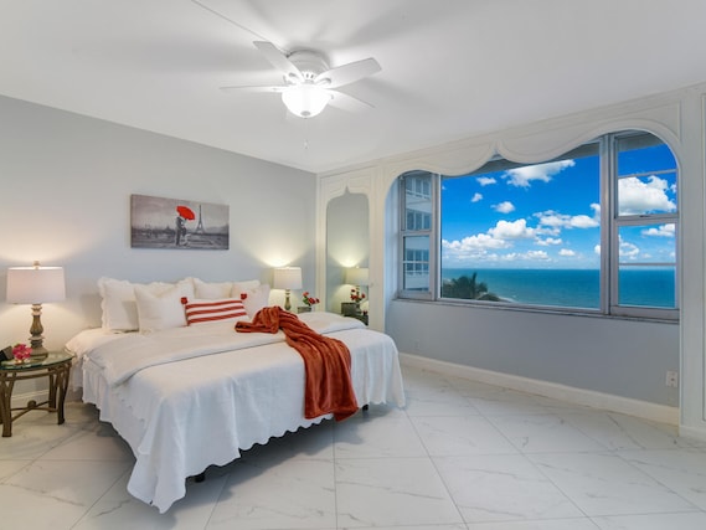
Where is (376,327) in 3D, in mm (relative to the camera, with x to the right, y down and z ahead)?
(292, 769, 4674)

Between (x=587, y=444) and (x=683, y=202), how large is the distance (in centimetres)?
188

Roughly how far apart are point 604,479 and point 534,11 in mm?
2636

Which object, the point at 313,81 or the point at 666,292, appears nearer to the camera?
the point at 313,81

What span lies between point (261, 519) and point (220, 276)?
283 centimetres

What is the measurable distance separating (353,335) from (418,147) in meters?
2.31

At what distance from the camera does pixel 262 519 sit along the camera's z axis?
6.11 ft

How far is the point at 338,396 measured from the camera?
106 inches

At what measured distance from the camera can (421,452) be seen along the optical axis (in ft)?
8.16

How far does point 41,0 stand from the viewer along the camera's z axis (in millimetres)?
1922

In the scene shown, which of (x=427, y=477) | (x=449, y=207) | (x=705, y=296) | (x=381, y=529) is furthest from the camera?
(x=449, y=207)

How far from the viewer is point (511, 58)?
7.94ft

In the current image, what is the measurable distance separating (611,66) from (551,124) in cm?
85

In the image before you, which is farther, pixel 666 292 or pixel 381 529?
pixel 666 292

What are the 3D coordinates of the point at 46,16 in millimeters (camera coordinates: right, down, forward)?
(-1672, -1354, 2043)

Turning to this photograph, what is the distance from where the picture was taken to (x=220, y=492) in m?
2.07

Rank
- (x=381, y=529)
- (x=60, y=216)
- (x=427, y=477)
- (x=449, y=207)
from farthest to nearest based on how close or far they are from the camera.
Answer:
(x=449, y=207) → (x=60, y=216) → (x=427, y=477) → (x=381, y=529)

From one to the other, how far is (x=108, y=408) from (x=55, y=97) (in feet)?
8.03

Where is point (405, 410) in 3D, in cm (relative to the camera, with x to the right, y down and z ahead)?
(44, 122, 317)

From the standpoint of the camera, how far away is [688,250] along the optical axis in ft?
9.00

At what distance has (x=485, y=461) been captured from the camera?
239 cm

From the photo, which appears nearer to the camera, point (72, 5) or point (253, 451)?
point (72, 5)

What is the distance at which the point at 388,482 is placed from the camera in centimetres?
217
